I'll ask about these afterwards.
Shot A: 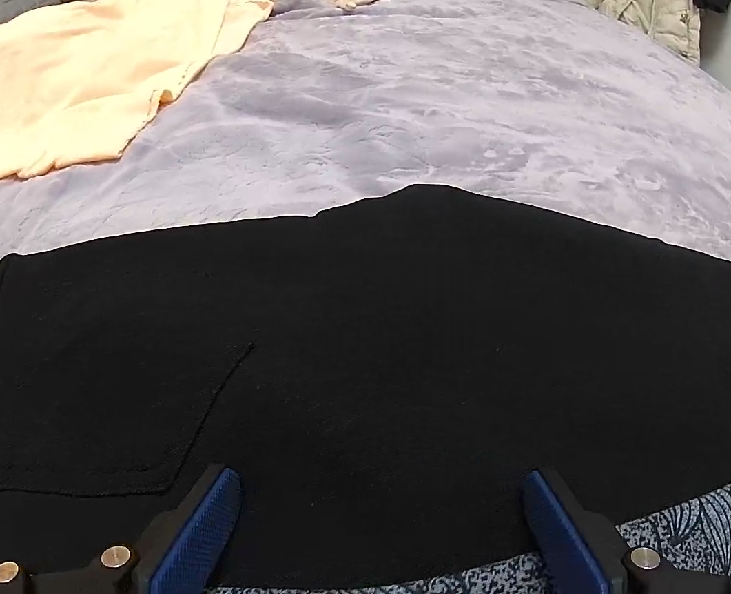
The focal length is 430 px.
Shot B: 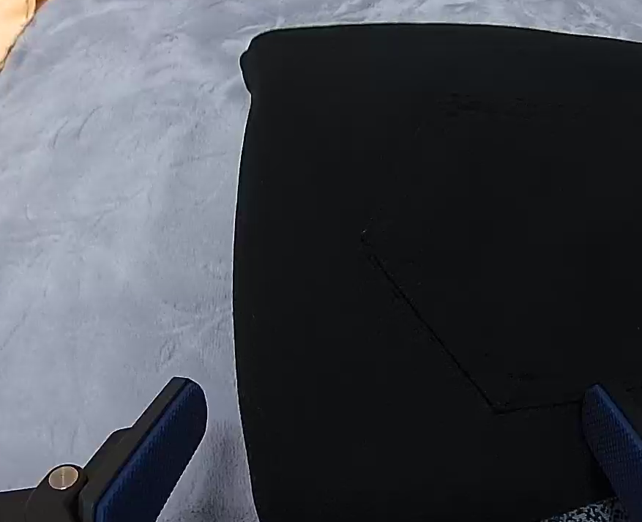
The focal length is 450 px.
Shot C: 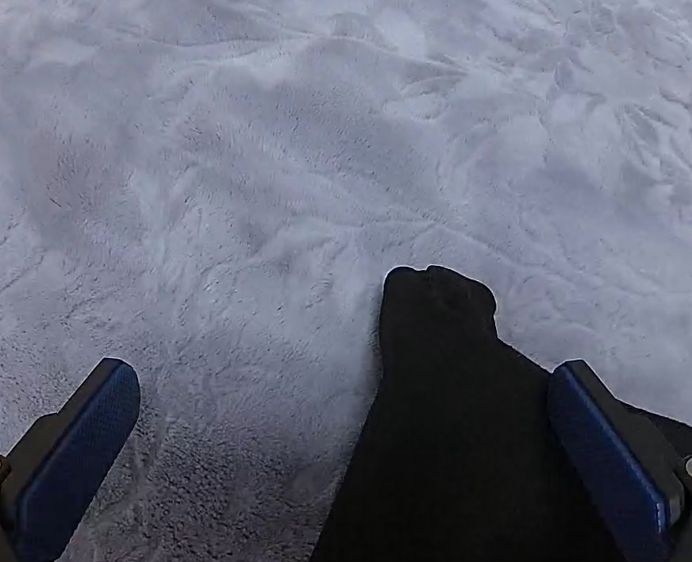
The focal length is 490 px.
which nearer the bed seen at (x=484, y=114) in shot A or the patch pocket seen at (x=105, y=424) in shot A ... patch pocket
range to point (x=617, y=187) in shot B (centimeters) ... 11.5
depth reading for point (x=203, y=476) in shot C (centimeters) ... 12.6
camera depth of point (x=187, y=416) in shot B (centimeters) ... 10.4
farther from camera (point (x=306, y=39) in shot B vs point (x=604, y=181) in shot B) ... point (x=306, y=39) in shot B
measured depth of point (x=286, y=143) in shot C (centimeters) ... 15.1
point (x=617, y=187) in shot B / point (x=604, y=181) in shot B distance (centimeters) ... 0.5
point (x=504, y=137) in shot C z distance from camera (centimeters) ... 16.0
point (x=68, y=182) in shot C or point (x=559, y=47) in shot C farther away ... point (x=559, y=47) in shot C
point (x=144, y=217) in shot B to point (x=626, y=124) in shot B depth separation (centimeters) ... 5.9
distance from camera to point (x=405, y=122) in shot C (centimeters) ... 15.7
